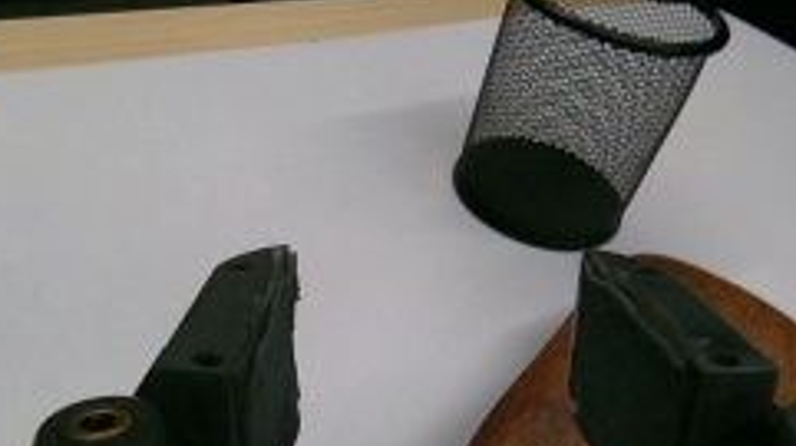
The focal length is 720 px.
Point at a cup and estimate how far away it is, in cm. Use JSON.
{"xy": [609, 34], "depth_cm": 24.9}
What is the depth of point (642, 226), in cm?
34.8
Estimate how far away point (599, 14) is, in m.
0.31
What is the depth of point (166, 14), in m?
0.45
